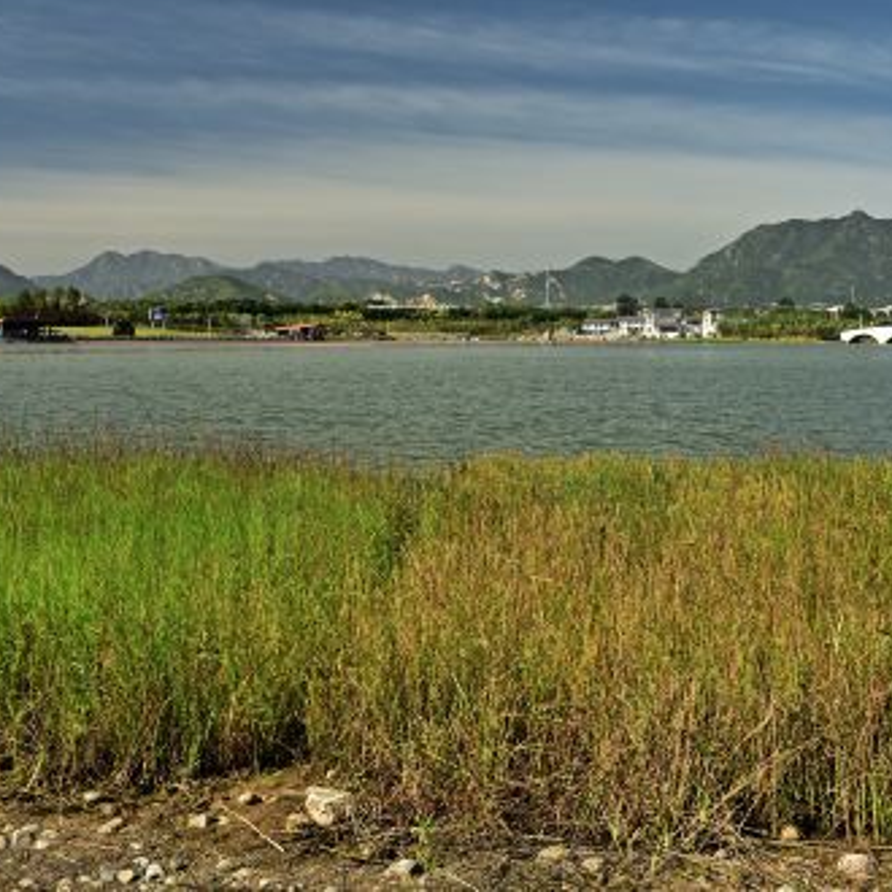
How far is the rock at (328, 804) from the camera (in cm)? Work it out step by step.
Edges: (302, 805), (353, 805)
Physical span ≈ 29.3 cm
Span in pixels = 353 - 302 = 51 px
Focal length ≈ 1090 px
Depth = focal length × physical span / span in pixels = 1090 × 29.3 / 51 = 626.2 cm
